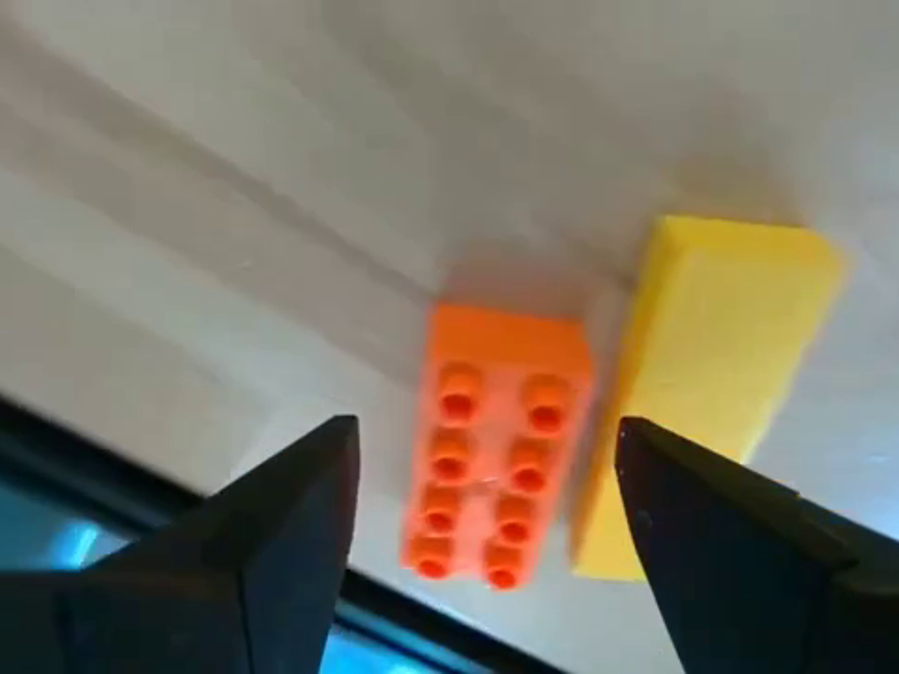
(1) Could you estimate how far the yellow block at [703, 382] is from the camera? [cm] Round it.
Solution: 11 cm
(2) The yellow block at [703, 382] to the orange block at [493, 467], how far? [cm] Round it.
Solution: 4 cm
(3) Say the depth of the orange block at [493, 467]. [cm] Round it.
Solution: 11 cm
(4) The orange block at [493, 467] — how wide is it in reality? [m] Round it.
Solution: 0.03 m
